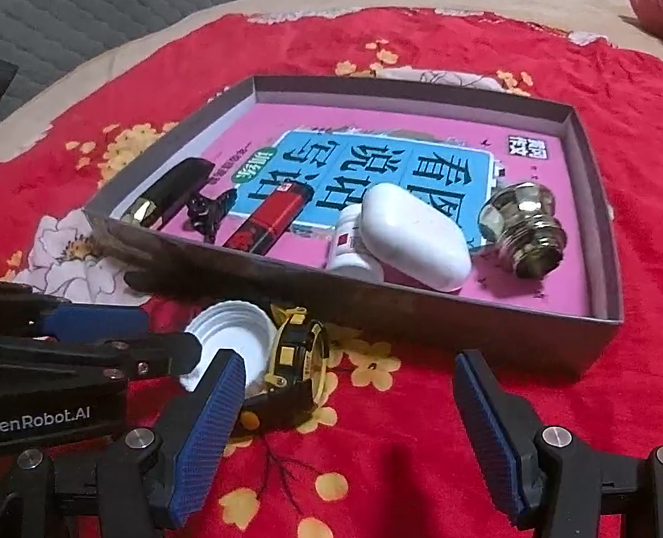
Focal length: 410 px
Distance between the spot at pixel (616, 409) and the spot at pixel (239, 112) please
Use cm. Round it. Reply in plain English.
Taking depth into account, the spot at pixel (616, 409) and the spot at pixel (239, 112) are 37 centimetres apart.
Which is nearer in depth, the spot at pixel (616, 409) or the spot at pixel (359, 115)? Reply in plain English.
Between the spot at pixel (616, 409) and the spot at pixel (359, 115), the lens is nearest to the spot at pixel (616, 409).
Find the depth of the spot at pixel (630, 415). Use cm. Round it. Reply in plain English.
The z-distance from the camera to the spot at pixel (630, 415) is 13 centimetres.
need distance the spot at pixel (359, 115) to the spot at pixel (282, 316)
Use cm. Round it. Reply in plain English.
The distance separating the spot at pixel (359, 115) and the spot at pixel (282, 316) is roughly 22 centimetres.
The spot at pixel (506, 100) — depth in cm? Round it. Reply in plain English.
The spot at pixel (506, 100) appears at a camera distance of 29 centimetres.
